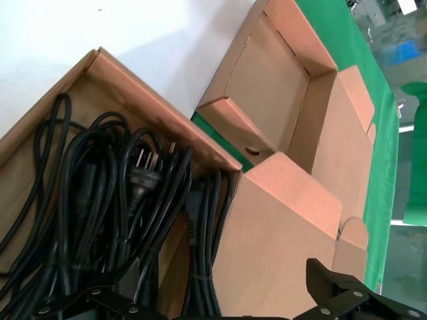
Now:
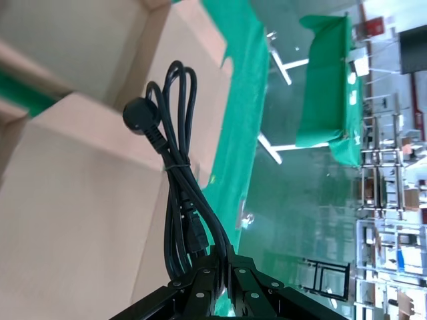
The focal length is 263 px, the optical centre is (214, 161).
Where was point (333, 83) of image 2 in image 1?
out of view
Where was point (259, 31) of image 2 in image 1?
[390, 98]
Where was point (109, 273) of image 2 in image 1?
out of view
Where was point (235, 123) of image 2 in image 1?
[372, 191]
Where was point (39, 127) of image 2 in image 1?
[249, 182]
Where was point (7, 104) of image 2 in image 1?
[229, 158]
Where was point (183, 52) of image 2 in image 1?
[343, 116]
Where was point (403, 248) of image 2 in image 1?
out of view
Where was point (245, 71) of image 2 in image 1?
[380, 137]
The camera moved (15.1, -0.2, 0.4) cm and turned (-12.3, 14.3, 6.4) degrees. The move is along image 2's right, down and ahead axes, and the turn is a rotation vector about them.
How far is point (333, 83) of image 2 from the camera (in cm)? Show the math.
In image 1: out of view, so can't triangulate
Depth ≈ 184.0 cm
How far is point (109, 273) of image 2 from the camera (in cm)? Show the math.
In image 1: out of view, so can't triangulate
Depth ≈ 31.2 cm
